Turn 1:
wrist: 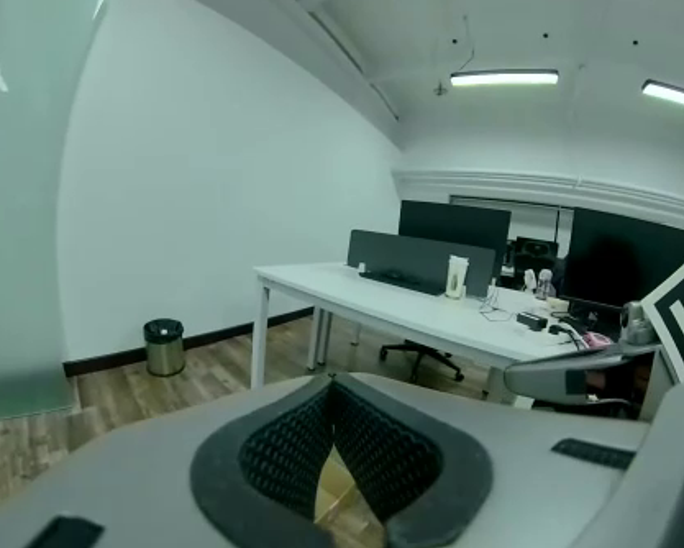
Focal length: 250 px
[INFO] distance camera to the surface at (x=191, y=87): 1.19 m.
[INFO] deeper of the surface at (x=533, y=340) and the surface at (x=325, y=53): The surface at (x=325, y=53).
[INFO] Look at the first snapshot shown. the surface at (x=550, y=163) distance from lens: 2.70 m.
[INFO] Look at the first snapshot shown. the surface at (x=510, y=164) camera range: 3.02 m.
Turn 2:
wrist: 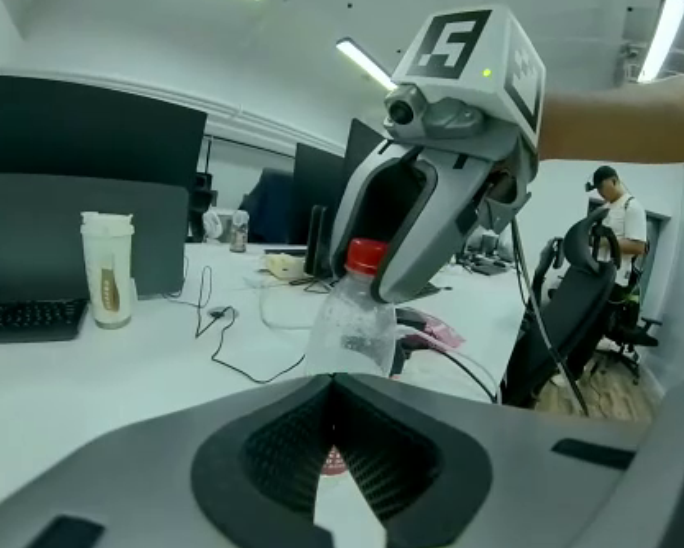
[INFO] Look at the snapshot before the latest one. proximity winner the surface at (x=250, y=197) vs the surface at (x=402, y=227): The surface at (x=402, y=227).
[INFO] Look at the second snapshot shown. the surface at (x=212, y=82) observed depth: 2.28 m.
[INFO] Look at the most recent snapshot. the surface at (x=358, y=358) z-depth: 0.16 m.
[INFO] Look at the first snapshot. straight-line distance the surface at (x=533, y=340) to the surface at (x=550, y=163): 3.53 m.
